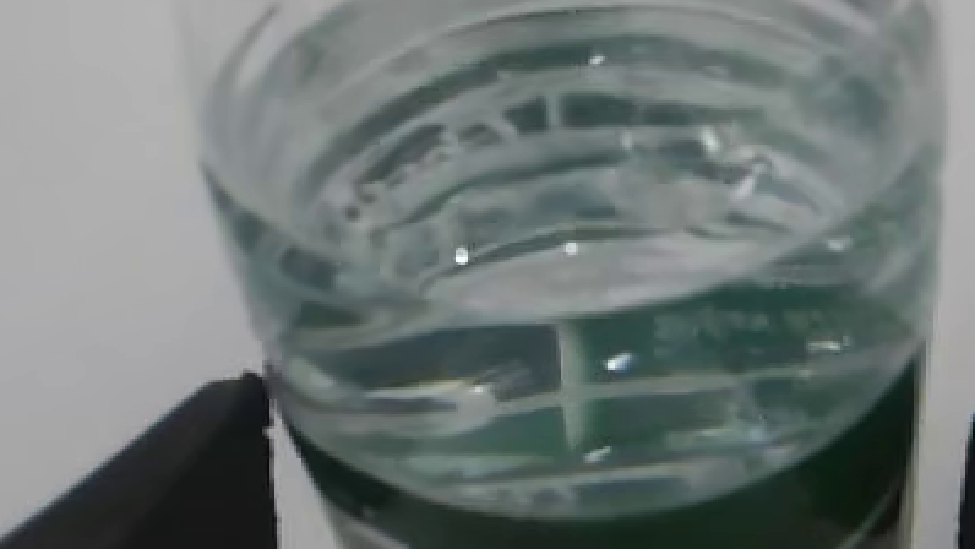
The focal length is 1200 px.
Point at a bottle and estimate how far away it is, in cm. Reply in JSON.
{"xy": [557, 8], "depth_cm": 30.1}
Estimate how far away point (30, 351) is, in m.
0.228
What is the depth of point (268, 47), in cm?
30.1
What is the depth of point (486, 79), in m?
0.280
